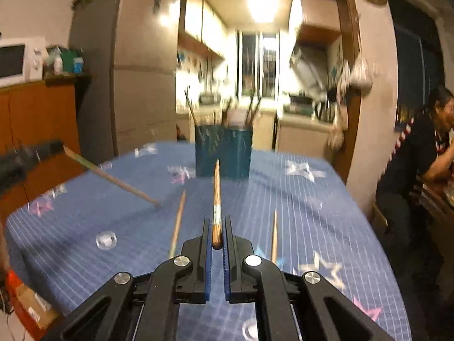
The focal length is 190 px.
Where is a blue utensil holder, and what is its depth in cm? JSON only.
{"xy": [229, 145], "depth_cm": 46.9}
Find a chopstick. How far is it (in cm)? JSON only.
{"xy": [184, 195], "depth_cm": 42.1}
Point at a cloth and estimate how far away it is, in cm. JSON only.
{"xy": [324, 232], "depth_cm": 29.4}
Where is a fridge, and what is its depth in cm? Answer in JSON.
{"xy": [124, 28], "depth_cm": 70.5}
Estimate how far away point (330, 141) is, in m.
1.29
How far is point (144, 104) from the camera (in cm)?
101.2
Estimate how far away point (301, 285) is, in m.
0.06
